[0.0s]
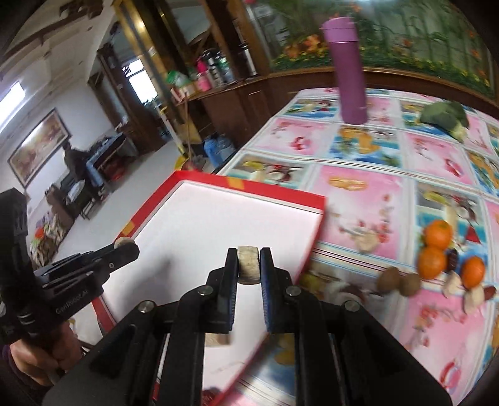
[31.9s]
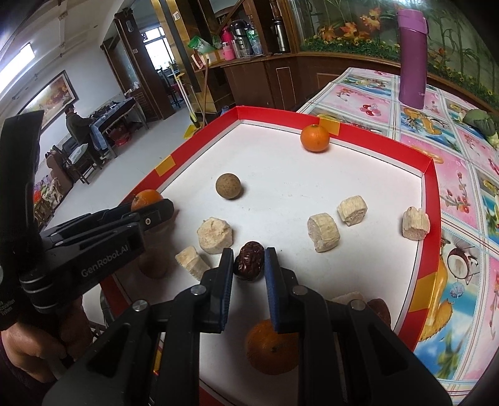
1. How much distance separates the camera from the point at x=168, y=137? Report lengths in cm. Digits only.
242.7
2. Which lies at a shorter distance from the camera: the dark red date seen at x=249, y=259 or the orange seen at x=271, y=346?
orange
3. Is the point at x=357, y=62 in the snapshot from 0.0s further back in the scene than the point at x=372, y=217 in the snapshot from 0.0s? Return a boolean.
true
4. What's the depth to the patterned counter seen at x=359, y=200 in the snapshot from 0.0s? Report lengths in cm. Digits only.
20.9
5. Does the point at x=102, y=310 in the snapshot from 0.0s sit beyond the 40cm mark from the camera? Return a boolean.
false
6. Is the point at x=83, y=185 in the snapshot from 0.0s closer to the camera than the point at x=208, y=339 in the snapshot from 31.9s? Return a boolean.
false
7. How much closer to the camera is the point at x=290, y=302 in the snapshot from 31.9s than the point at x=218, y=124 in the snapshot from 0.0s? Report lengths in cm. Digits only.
157.2
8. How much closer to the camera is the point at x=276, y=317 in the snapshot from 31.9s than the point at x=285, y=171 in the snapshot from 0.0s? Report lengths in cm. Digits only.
22.5
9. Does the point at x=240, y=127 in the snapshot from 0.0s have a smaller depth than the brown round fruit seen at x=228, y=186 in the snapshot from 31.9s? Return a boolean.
false
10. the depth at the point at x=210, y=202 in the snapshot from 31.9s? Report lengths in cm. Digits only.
17.9
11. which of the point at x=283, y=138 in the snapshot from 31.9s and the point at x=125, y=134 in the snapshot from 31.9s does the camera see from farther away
point at x=125, y=134 in the snapshot from 31.9s
